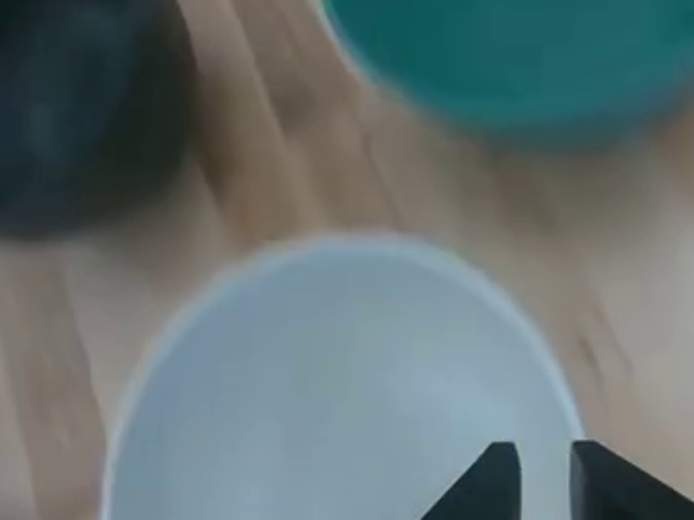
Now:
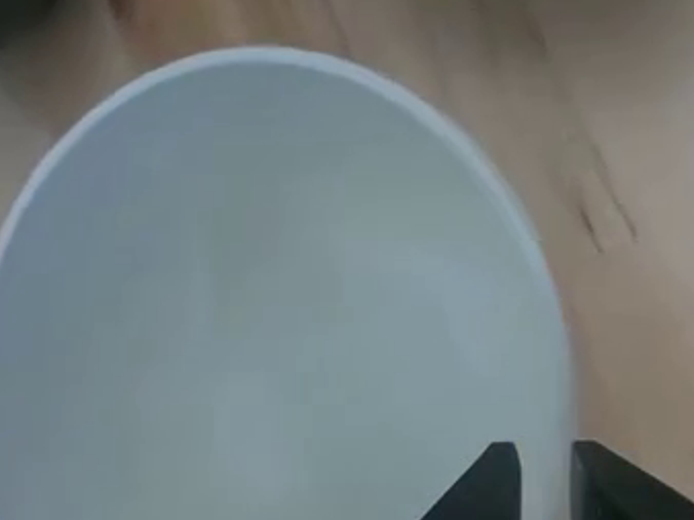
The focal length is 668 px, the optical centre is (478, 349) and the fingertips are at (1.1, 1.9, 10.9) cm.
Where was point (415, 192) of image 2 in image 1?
[462, 336]
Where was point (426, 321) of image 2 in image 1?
[463, 436]
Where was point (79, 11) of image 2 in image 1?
[186, 192]
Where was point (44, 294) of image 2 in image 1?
[173, 419]
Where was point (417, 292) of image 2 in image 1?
[458, 413]
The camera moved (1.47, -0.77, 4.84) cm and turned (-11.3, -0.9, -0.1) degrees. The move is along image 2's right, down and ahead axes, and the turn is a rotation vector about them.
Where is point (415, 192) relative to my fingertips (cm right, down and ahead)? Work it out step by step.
Same point in image 1: (462, 336)
Lens distortion: small
Without the rotation = (462, 336) rotated by (11.3, 0.9, 0.1) degrees = (472, 202)
Parallax in x = 472 − 415 = 57 px
Pixels from centre = 472 − 478 = -6 px
Depth = (focal length × move right − pixels from centre × move ahead) ÷ parallax = (668 × 1.47 − (-6) × 4.84) ÷ 57 = (981.96 − (-29.04)) ÷ 57 = 1011 ÷ 57 = 17.7 cm
Right of the camera = (x − centre x) × depth ÷ focal length = (415 − 478) × 17.7 ÷ 668 = -1.7 cm
Down from the camera = (y − centre y) × depth ÷ focal length = (192 − 349) × 17.7 ÷ 668 = -4.2 cm
Offset = (right, down, depth) − fingertips = (-1.7, -4.2, 17.7) − (1.1, 1.9, 10.9) = (-2.8, -6.1, 6.8) cm
Between the fingers? no
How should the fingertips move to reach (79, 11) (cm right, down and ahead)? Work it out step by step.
Same point in image 1: (186, 192)
Lens distortion: small
Without the rotation = (186, 192) rotated by (11.3, 0.9, 0.1) degrees = (179, 45)
Parallax in x = 179 − 79 = 100 px
Pixels from centre = 179 − 478 = -299 px
Depth = (focal length × move right − pixels from centre × move ahead) ÷ parallax = (668 × 1.47 − (-299) × 4.84) ÷ 100 = (981.96 − (-1447.16)) ÷ 100 = 2429.12 ÷ 100 = 24.3 cm
Right of the camera ≈ -14.7 cm
Down from the camera ≈ -12.5 cm
Offset = (right, down, depth) − fingertips = (-14.7, -12.5, 24.3) − (1.1, 1.9, 10.9) = (-15.8, -14.4, 13.4) cm
Between the fingers? no
